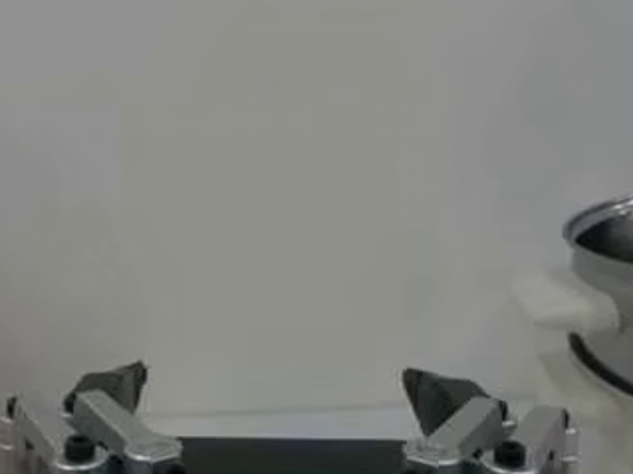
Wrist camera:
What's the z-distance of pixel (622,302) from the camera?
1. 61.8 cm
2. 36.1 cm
2
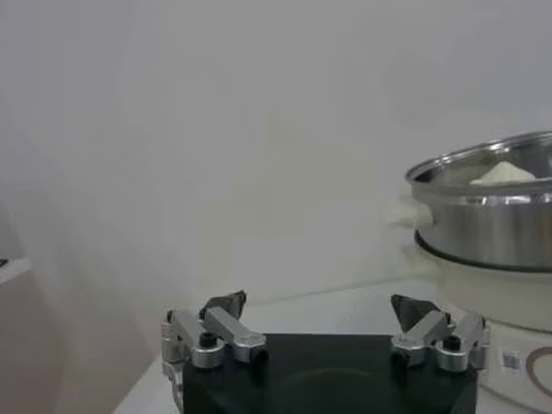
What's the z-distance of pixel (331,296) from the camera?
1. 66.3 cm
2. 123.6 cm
1
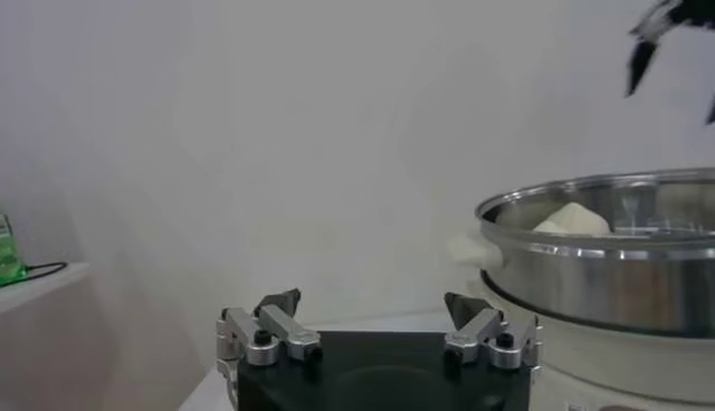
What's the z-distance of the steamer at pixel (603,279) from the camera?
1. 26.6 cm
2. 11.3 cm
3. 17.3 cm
1
